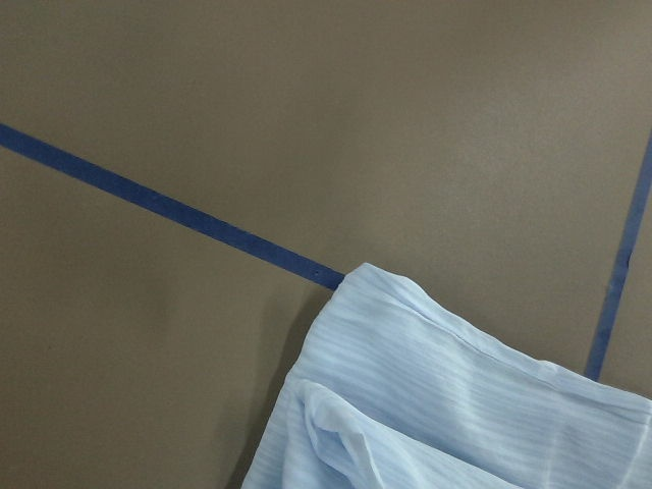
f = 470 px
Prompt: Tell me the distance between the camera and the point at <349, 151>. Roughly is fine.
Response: Approximately 25 centimetres.

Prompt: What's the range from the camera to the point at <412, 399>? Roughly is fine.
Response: Approximately 24 centimetres.

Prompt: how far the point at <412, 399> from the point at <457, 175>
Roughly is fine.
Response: Approximately 12 centimetres.

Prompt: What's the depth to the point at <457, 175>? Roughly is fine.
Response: Approximately 26 centimetres.

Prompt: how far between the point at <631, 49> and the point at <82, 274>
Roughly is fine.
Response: Approximately 34 centimetres.

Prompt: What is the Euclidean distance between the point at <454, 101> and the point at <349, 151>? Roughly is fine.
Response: Approximately 7 centimetres.

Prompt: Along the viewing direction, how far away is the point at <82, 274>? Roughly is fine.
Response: Approximately 22 centimetres.

